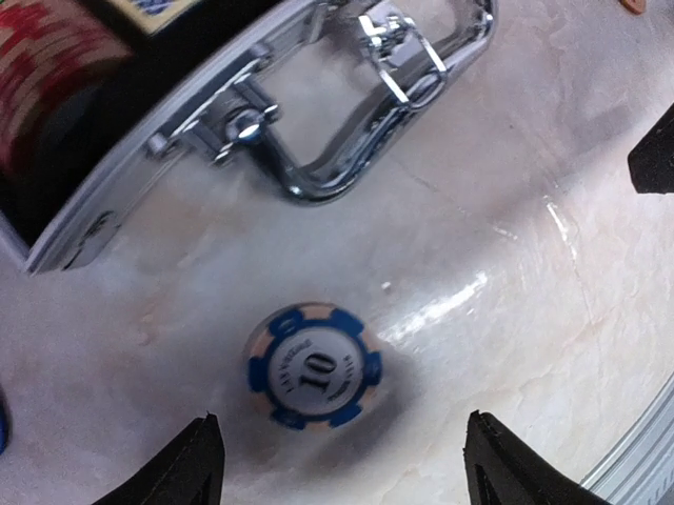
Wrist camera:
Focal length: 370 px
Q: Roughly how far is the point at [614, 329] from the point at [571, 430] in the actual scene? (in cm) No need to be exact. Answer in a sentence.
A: From the point at [614, 329] to the point at [571, 430] it is 5 centimeters.
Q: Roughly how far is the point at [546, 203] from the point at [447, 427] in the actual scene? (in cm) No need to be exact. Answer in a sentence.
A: From the point at [546, 203] to the point at [447, 427] it is 9 centimeters.
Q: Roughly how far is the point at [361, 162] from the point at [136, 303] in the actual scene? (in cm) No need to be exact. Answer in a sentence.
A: From the point at [361, 162] to the point at [136, 303] it is 7 centimeters.
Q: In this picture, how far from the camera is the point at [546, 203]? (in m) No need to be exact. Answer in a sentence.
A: The point at [546, 203] lies at roughly 0.13 meters from the camera.
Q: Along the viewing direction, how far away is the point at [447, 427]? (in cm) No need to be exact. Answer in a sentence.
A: The depth of the point at [447, 427] is 12 centimeters.
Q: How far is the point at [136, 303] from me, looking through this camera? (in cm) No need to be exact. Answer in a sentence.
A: From the lens, the point at [136, 303] is about 10 centimeters away.
